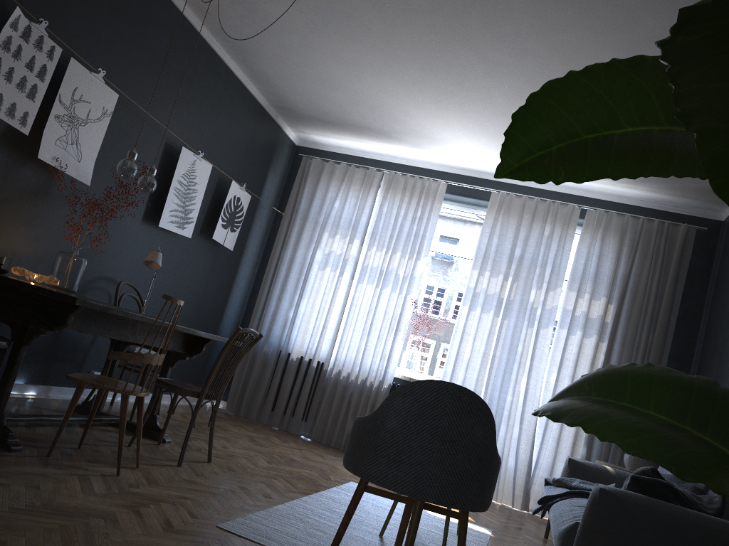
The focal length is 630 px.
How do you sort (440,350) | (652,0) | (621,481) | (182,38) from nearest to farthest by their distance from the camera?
(652,0) < (621,481) < (182,38) < (440,350)

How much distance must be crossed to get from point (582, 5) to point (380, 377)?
12.1 ft

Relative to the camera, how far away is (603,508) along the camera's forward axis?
7.76 feet

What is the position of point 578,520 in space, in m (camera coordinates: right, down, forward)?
(0.97, 1.08, 2.86)

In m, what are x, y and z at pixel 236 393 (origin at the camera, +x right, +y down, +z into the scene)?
(-1.28, 1.11, 6.34)

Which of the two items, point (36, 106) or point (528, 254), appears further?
point (528, 254)

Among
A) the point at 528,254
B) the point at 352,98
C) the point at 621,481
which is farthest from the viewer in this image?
the point at 528,254

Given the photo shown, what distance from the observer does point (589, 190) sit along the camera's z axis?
19.7ft

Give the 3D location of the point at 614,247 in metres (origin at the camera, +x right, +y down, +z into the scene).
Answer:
(2.26, -0.33, 5.71)

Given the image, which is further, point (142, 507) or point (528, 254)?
point (528, 254)

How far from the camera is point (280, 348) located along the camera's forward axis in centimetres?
637

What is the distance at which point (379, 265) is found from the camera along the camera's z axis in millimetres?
6250

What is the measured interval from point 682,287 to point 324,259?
3.31 m

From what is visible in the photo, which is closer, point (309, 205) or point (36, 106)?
point (36, 106)

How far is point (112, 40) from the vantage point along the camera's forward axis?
4142 millimetres

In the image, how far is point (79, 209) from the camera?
4.21 meters

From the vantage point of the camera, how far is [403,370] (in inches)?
241

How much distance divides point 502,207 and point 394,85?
1713 millimetres

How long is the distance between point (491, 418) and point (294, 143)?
16.7 feet

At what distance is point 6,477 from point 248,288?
171 inches

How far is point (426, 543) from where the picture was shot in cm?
325

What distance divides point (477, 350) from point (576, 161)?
5.20 m

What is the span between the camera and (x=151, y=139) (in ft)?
15.5
